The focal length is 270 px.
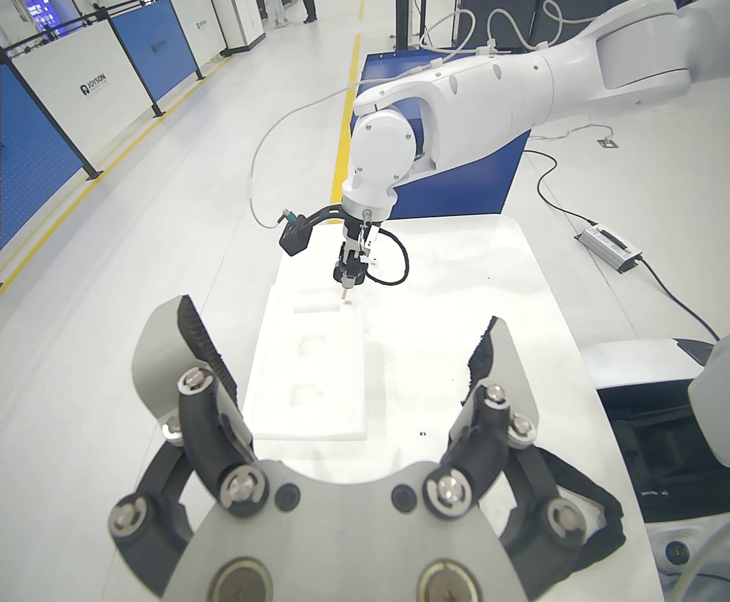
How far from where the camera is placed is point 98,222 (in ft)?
6.73

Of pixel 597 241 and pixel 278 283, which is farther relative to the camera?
pixel 597 241

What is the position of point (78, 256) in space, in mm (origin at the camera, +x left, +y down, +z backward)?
(1926, -351, -1832)

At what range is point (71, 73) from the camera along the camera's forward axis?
7.371ft

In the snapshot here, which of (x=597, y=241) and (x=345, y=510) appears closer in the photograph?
(x=345, y=510)

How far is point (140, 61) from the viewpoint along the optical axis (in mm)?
3006

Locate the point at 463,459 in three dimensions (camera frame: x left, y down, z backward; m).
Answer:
(-0.030, 0.040, -0.070)

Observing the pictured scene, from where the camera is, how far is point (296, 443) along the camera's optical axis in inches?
17.23

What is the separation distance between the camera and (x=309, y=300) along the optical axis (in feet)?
1.86

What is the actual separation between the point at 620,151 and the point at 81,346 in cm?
365.7

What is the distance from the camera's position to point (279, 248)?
1.61 metres

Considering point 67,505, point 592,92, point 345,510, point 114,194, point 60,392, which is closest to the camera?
point 345,510

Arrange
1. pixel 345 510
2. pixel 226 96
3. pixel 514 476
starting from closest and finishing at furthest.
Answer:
pixel 345 510
pixel 514 476
pixel 226 96

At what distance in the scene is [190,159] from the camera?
244.9 centimetres

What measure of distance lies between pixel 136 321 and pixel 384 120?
5.399 ft

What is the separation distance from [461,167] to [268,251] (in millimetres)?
1200

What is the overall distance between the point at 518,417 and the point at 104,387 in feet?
5.47

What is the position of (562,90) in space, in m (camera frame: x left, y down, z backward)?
(-0.223, -0.226, -0.263)

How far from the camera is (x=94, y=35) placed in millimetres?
2379

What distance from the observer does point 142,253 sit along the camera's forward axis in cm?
174.2

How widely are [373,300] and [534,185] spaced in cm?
176.3

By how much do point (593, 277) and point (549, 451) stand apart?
50.99 inches

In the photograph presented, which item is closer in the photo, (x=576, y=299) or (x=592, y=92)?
(x=592, y=92)
